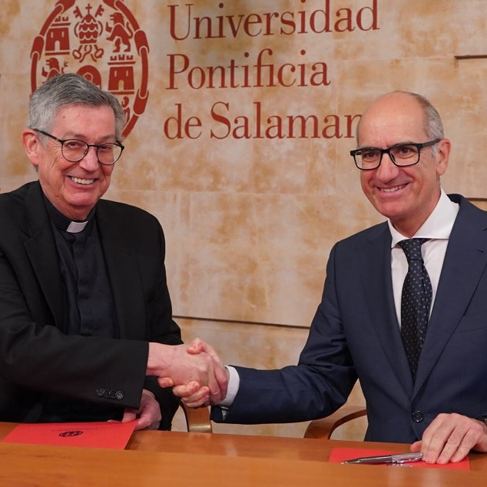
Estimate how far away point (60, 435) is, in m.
2.145
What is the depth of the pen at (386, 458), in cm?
194.5
